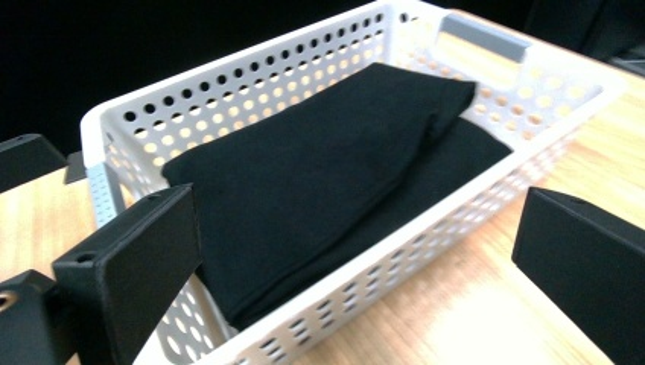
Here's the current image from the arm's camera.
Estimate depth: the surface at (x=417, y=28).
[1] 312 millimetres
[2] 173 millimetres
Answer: [1]
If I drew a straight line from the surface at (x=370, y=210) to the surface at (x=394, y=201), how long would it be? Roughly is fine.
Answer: 17 millimetres
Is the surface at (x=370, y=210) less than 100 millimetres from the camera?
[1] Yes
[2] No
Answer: [2]
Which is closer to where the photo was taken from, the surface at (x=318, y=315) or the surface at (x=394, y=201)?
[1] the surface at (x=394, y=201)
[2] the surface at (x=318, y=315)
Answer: [2]
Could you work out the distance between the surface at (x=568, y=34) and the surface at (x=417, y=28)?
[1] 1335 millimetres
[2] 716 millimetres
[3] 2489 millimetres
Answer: [1]
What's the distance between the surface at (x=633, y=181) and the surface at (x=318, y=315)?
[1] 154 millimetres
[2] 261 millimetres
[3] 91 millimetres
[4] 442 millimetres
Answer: [2]
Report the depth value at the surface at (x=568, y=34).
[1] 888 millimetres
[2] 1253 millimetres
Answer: [2]
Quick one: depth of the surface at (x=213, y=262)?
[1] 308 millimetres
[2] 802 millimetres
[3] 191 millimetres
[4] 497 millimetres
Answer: [3]
